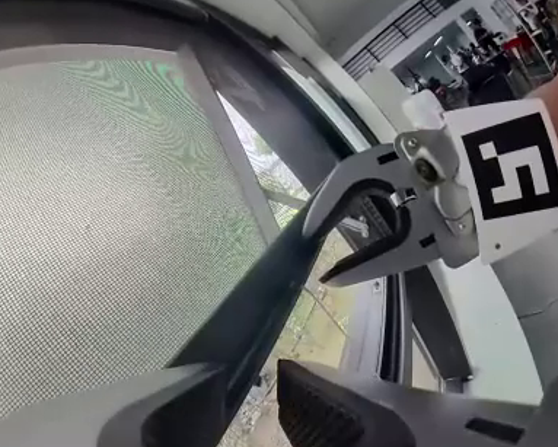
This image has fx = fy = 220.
Prompt: Distance of the bar @ <270, 293> relative to pixel <225, 57>, in m? Leave out the unit.
Response: 0.615

Prompt: Work out how far pixel <346, 61> is from the camera's viewpoint. Measure in m. Leave out the unit.
Response: 3.295

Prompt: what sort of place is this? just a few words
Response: by a window, indoors

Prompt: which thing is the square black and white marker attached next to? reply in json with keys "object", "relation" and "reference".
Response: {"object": "black and white square marker", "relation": "next to", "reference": "grey claw-shaped clip"}

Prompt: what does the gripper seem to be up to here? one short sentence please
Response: it seems to be handling the dark bar along the edge of a mesh screen at the window.

